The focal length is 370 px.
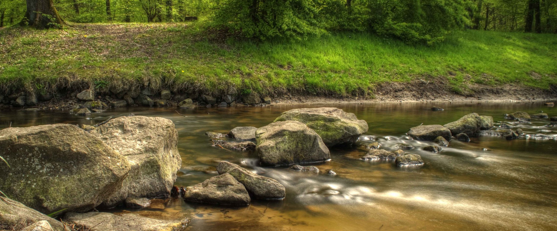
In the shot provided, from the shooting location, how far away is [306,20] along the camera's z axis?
21.0m

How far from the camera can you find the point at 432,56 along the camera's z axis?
937 inches

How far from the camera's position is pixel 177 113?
13.8m

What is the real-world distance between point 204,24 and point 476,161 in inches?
678

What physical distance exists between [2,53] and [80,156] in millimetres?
16294

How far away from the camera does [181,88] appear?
15851mm

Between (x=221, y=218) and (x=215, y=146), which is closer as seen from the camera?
(x=221, y=218)

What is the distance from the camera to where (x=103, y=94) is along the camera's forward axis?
15088 mm

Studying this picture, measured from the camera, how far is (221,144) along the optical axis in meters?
8.54

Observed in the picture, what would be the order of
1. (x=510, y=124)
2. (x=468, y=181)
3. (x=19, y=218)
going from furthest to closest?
(x=510, y=124) > (x=468, y=181) > (x=19, y=218)

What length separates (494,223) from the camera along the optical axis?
4535mm

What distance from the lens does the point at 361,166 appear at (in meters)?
7.15

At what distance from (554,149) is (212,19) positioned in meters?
16.9

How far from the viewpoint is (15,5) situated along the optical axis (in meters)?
24.8

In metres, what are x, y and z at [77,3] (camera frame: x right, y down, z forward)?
(-14.67, -8.17, 26.23)

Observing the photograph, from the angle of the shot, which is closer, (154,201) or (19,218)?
(19,218)

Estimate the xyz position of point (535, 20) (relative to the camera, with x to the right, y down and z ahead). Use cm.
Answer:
(2542, -940, 3723)

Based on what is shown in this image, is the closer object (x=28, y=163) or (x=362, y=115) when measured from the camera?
(x=28, y=163)

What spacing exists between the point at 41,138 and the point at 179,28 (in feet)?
62.5

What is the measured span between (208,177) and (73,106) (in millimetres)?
10628

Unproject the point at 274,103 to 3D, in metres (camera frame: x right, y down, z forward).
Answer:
(-0.19, -0.56, 16.83)

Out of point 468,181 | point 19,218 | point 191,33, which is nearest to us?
point 19,218

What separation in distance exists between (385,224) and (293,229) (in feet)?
3.74
